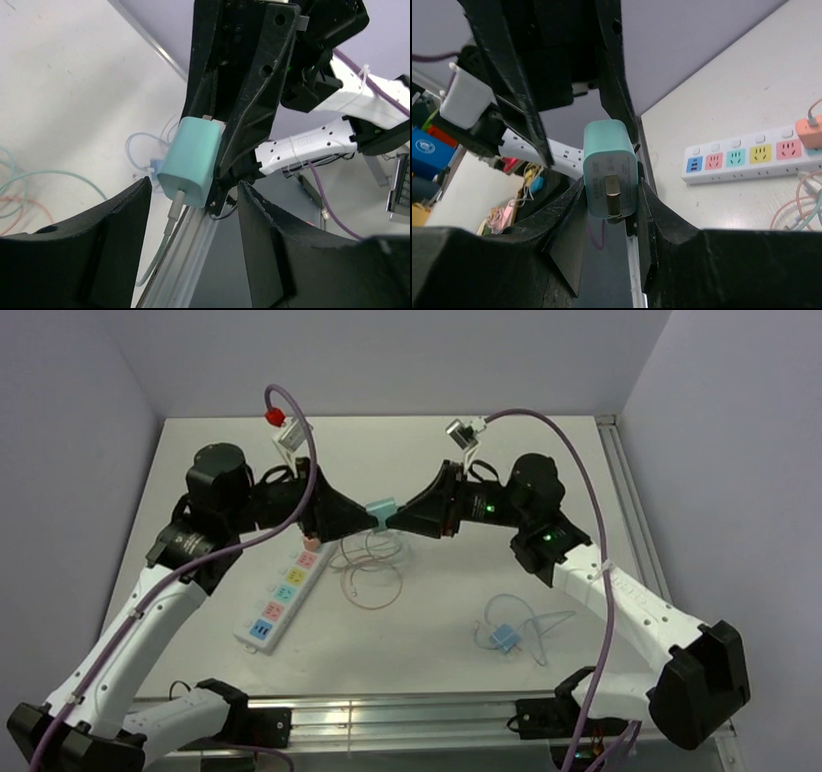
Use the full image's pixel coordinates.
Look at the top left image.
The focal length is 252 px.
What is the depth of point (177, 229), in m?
0.536
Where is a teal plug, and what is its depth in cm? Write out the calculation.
Pixel: (191, 160)
Opposite edges: (181, 190), (201, 118)
Span in the image = √((201 - 181)² + (190 - 118)²) = 75 px
Real span ≈ 4.6 cm
Depth = focal length × real span / span in the image = 252 × 4.6 / 75 = 15.5 cm
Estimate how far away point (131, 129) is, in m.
0.557
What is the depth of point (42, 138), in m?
0.428
